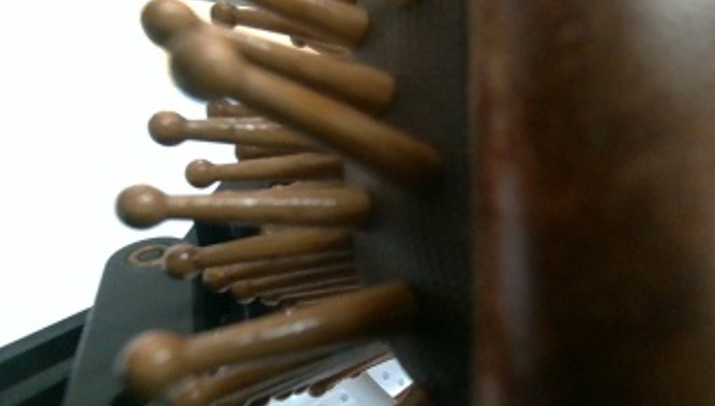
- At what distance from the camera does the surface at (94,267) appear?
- 18.3 cm
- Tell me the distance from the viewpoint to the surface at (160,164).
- 22.1 cm
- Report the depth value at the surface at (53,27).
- 25.5 cm
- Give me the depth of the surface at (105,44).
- 26.2 cm
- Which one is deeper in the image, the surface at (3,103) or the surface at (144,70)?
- the surface at (144,70)
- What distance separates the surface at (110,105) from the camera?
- 22.7 cm
